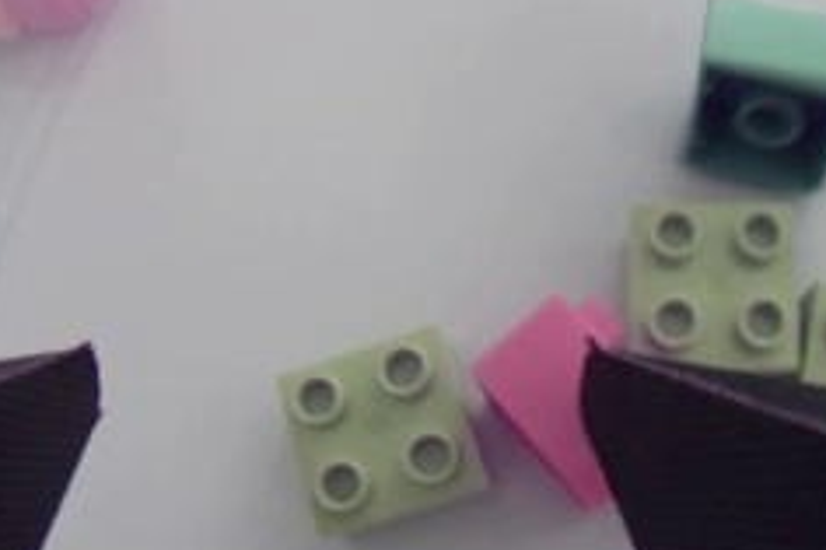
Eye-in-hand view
In this photo, of the lime brick at (x=386, y=425) and the red brick at (x=547, y=397), the more distant one is the lime brick.
The green brick at (x=778, y=85) appears at a camera distance of 4.9 inches.
The lime brick at (x=386, y=425) is approximately 1.2 inches in width.
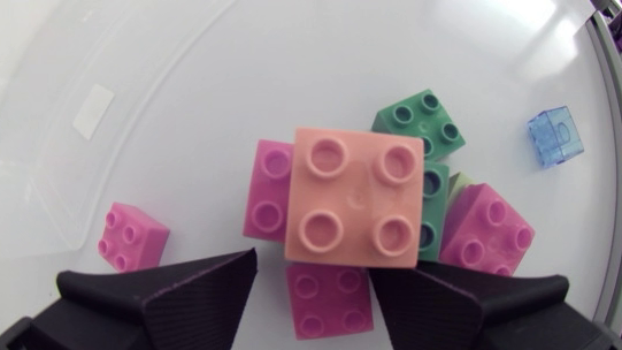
In this photo, of the orange brick at (x=355, y=197) and the green brick at (x=422, y=121), the more distant one is the green brick.
The red-pink brick at (x=329, y=302) appears at a camera distance of 3.6 inches.
The orange brick at (x=355, y=197) is approximately 1.2 inches in width.
